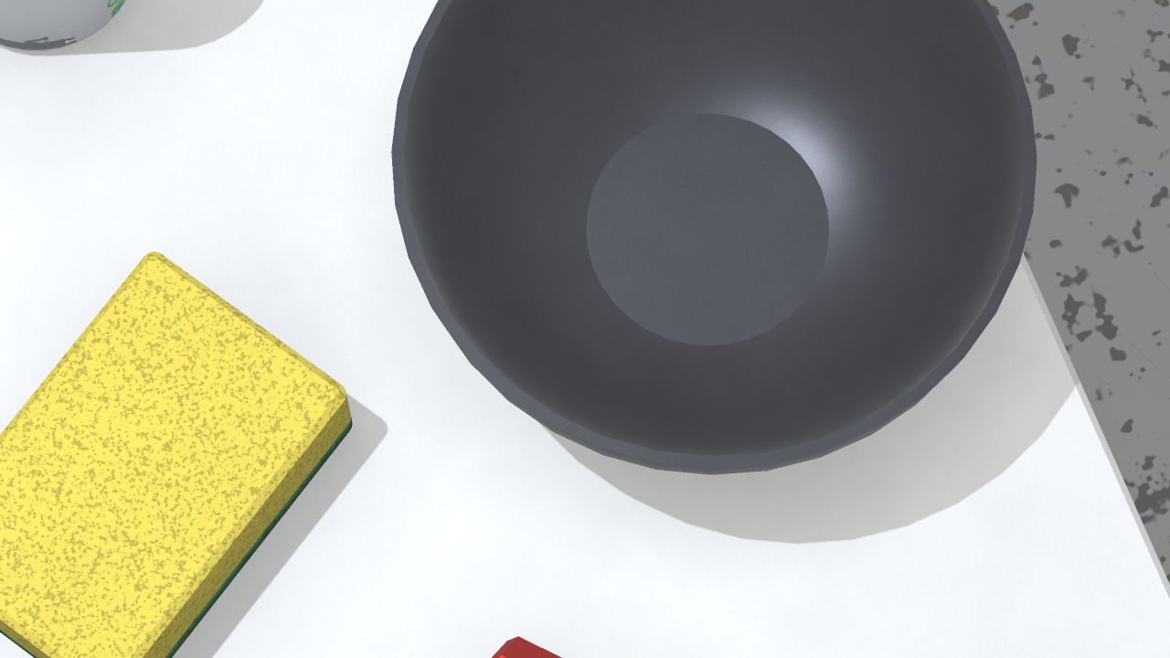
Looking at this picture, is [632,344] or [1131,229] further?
[1131,229]

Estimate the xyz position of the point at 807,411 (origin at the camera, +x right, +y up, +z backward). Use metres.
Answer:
(0.057, -0.021, -1.090)

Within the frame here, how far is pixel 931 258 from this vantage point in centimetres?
110.2

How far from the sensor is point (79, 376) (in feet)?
3.548

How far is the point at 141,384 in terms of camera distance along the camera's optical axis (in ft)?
3.547

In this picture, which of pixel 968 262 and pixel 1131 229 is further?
pixel 1131 229

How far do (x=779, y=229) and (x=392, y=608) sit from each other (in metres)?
0.142

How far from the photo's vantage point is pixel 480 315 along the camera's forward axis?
1.087 m

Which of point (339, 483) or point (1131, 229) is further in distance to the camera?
point (1131, 229)

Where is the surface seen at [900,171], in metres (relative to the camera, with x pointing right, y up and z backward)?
(0.082, 0.041, -1.116)

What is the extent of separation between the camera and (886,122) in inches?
44.04

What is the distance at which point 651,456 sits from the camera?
1041 mm

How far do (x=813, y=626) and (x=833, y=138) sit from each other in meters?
0.130

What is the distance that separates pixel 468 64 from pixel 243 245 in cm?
8.0

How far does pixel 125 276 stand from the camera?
3.682ft

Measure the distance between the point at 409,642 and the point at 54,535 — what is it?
0.096m

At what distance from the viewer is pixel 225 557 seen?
107.5cm
